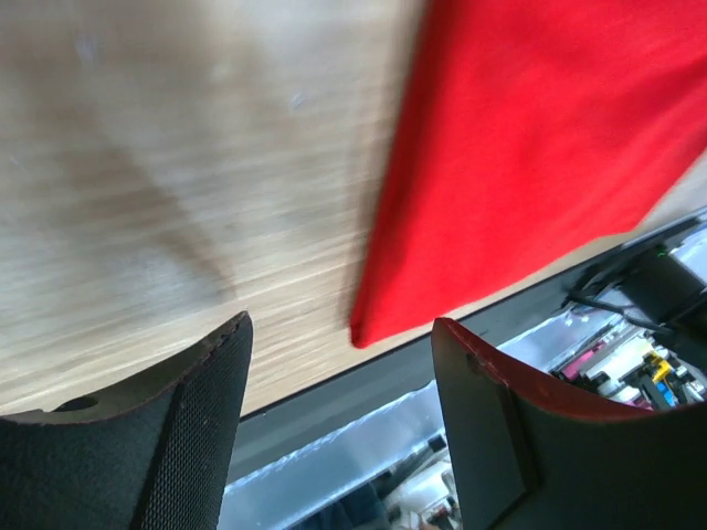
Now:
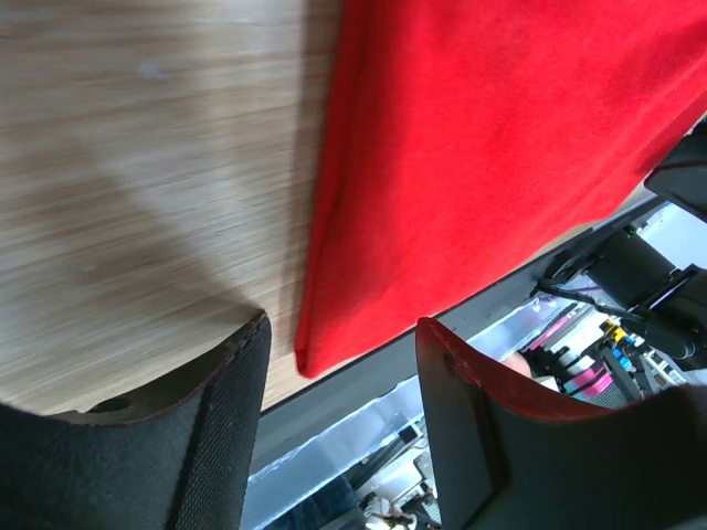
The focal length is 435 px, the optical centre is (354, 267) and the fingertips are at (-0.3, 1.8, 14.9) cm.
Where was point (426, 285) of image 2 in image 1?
[463, 274]
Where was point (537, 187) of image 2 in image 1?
[555, 193]
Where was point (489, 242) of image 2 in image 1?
[516, 239]
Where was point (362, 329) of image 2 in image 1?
[408, 307]
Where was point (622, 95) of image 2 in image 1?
[626, 120]
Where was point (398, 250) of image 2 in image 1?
[437, 240]
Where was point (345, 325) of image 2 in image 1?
[394, 302]
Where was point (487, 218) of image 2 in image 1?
[513, 218]
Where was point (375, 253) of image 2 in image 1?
[417, 242]
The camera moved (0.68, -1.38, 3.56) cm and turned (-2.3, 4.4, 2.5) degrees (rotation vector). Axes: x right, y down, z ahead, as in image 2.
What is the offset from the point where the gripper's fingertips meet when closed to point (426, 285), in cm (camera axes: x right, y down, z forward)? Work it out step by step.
In image 1: (463, 274)
Lens distortion: small
With the camera's turn undone = (463, 274) rotated by (2.3, -4.4, -2.5) degrees = (428, 253)
Parallax in y = 253 − 285 = -32 px
Pixels from centre = 253 − 267 = -14 px
Depth = (focal length × move down − pixels from centre × move ahead) / parallax = (435 × (-1.38) − (-14) × 3.56) / (-32) = (-600.3 − (-49.84)) / (-32) = -550.46 / (-32) = 17.2 cm
Right of the camera = (x − centre x) × depth / focal length = (426 − 354) × 17.2 / 435 = 2.8 cm
Down from the camera = (y − centre y) × depth / focal length = (285 − 267) × 17.2 / 435 = 0.7 cm
Offset = (right, down, depth) − fingertips = (2.8, 0.7, 17.2) − (-0.3, 1.8, 14.9) = (3.1, -1.1, 2.3) cm
Between the fingers? no
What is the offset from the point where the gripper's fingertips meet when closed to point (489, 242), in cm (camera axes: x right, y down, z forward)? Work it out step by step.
In image 1: (516, 239)
Lens distortion: small
With the camera's turn undone = (516, 239) rotated by (2.3, -4.4, -2.5) degrees = (478, 216)
Parallax in y = 216 − 242 = -26 px
Pixels from centre = 216 − 267 = -51 px
Depth = (focal length × move down − pixels from centre × move ahead) / parallax = (435 × (-1.38) − (-51) × 3.56) / (-26) = (-600.3 − (-181.56)) / (-26) = -418.74 / (-26) = 16.1 cm
Right of the camera = (x − centre x) × depth / focal length = (489 − 354) × 16.1 / 435 = 5.0 cm
Down from the camera = (y − centre y) × depth / focal length = (242 − 267) × 16.1 / 435 = -0.9 cm
Offset = (right, down, depth) − fingertips = (5.0, -0.9, 16.1) − (-0.3, 1.8, 14.9) = (5.3, -2.7, 1.2) cm
Between the fingers? no
